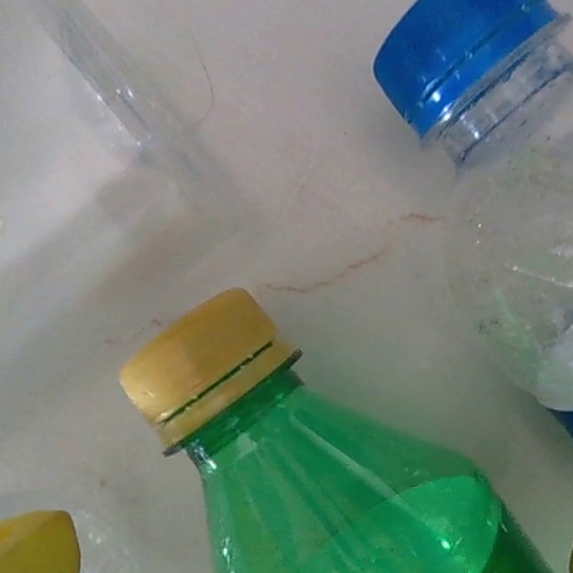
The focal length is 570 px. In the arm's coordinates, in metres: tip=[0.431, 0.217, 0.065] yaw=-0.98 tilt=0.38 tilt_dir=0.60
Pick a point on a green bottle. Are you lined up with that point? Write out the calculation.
Green bottle: pixel (374, 562)
Going straight down, the gripper lands at: (326, 540)
Gap right in the picture ≈ 0.006 m
Gap up in the picture ≈ 0.001 m
Picture right, in the arm's axes = (cos(yaw), sin(yaw)) = (cos(-0.98), sin(-0.98)) = (0.557, -0.830)
Picture up, in the arm's axes = (-sin(yaw), cos(yaw)) = (0.830, 0.557)
Move = gap right × picture right + gap up × picture up = 0.006 × (0.557, -0.830) + 0.001 × (0.830, 0.557) = (0.004, -0.004) m
New position = tip + move = (0.431, 0.217) + (0.004, -0.004) = (0.435, 0.213) m
Length of the move = √(0.004² + (-0.004)²) = 0.006 m
Lined up (within 0.02 m)? 0.006 < 0.02, so yes
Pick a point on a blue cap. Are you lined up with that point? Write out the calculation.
Blue cap: pixel (451, 40)
Going straight down, the gripper lands at: (326, 540)
Gap right in the picture ≈ 0.019 m
Gap up in the picture ≈ 0.081 m
Picture right, in the arm's axes = (cos(yaw), sin(yaw)) = (cos(-0.98), sin(-0.98)) = (0.557, -0.830)
Picture up, in the arm's axes = (-sin(yaw), cos(yaw)) = (0.830, 0.557)
Move = gap right × picture right + gap up × picture up = 0.019 × (0.557, -0.830) + 0.081 × (0.830, 0.557) = (0.078, 0.029) m
New position = tip + move = (0.431, 0.217) + (0.078, 0.029) = (0.509, 0.246) m
Length of the move = √(0.078² + 0.029²) = 0.083 m
Lined up (within 0.02 m)? 0.083 ≥ 0.02, so no
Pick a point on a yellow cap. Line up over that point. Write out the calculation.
Yellow cap: pixel (224, 346)
Going straight down, the gripper lands at: (326, 540)
Gap right in the picture ≈ -0.018 m
Gap up in the picture ≈ 0.033 m
Picture right, in the arm's axes = (cos(yaw), sin(yaw)) = (cos(-0.98), sin(-0.98)) = (0.557, -0.830)
Picture up, in the arm's axes = (-sin(yaw), cos(yaw)) = (0.830, 0.557)
Move = gap right × picture right + gap up × picture up = -0.018 × (0.557, -0.830) + 0.033 × (0.830, 0.557) = (0.017, 0.033) m
New position = tip + move = (0.431, 0.217) + (0.017, 0.033) = (0.448, 0.250) m
Length of the move = √(0.017² + 0.033²) = 0.037 m
Lined up to begin with (within 0.02 m)? 0.037 ≥ 0.02, so no
